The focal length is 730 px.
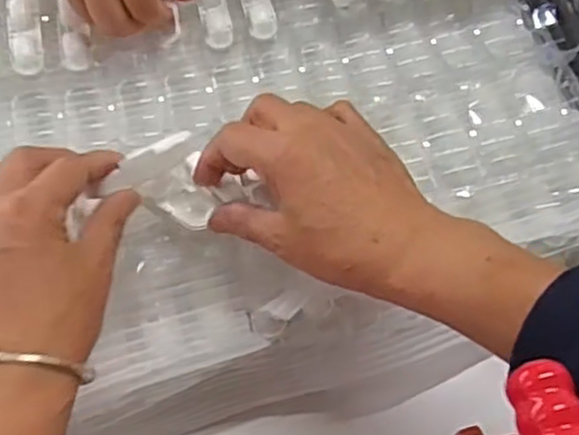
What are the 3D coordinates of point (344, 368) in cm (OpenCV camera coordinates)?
(3.3, 8.9, 43.9)

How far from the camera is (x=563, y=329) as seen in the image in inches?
10.87

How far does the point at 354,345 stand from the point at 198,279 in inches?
3.97

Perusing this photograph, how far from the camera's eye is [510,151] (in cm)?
45.5

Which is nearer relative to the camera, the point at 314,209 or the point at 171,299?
the point at 314,209

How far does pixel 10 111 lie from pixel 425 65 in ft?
0.906

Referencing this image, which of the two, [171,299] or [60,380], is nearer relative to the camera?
[60,380]

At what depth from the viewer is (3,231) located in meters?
0.329

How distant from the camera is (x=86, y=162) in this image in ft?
1.233

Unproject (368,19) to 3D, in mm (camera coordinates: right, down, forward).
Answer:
(54, -135, 489)

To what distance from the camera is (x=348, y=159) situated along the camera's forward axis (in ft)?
1.175

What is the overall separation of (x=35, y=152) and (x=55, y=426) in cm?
14.4

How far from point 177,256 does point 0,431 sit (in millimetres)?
167

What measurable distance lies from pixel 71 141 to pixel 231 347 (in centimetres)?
17.7

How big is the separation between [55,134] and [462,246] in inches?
11.28

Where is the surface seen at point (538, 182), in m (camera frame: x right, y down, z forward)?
(0.161, -0.023, 0.461)

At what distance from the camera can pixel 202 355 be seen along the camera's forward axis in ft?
1.356

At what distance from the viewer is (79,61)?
490 mm

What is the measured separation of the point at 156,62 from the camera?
0.499m

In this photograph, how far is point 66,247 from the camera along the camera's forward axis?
34.1cm
